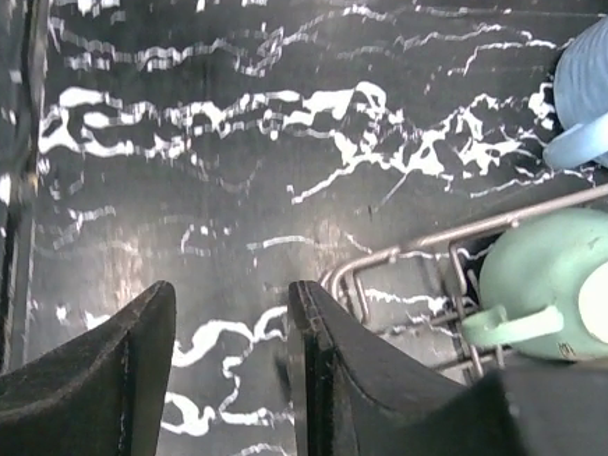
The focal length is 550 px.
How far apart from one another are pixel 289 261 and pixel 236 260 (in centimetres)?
3.2

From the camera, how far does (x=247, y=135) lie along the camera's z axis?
338 mm

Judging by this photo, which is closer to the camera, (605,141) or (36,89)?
(605,141)

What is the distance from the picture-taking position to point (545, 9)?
37.0 centimetres

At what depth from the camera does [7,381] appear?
0.076 metres

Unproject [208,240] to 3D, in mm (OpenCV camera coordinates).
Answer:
(-58, 7, 327)

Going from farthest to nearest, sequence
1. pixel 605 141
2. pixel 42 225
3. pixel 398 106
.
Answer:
pixel 398 106 > pixel 42 225 > pixel 605 141

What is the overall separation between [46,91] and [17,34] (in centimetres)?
4.5

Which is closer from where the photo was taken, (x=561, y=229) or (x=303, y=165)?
(x=561, y=229)

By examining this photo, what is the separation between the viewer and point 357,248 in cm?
33.5

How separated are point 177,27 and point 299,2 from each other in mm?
80

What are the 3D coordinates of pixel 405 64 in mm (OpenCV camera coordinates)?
(64, -104, 355)

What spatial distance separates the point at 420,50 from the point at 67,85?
8.85 inches

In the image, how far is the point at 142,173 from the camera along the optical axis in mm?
329

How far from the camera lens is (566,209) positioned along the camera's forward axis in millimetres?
309

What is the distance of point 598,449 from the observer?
1.30 inches

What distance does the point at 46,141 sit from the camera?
325 mm

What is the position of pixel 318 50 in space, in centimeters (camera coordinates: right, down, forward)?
(0.9, -11.3, 35.1)

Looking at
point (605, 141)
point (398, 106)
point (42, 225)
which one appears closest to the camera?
point (605, 141)

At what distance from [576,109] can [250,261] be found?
214mm

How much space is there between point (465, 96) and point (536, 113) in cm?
4.7

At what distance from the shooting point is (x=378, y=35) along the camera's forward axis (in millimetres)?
356

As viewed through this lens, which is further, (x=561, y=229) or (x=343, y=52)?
(x=343, y=52)
